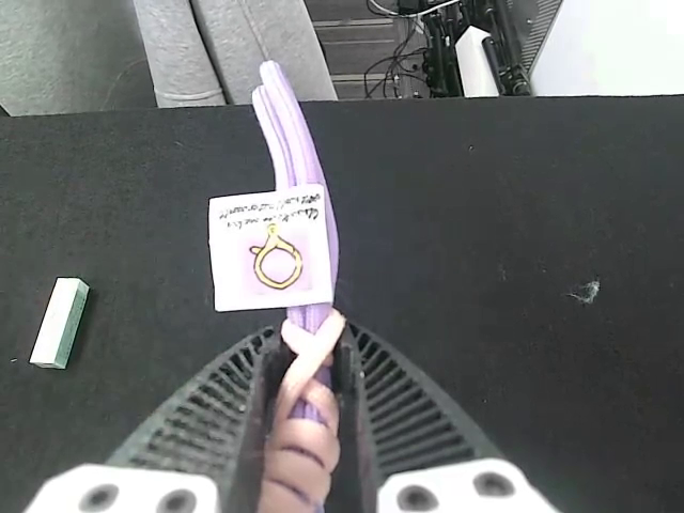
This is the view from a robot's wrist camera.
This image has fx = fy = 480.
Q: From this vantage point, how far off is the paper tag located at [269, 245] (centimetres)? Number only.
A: 13
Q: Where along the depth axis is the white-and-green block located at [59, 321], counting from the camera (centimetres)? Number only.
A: 33
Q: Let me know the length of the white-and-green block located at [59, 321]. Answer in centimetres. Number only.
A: 6
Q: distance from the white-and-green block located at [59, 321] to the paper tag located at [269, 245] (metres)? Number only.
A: 0.27
